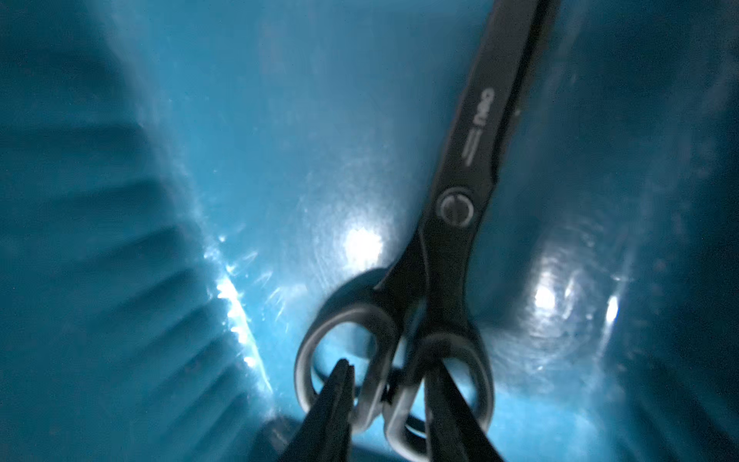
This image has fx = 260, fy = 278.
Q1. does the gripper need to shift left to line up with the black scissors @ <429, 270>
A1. No.

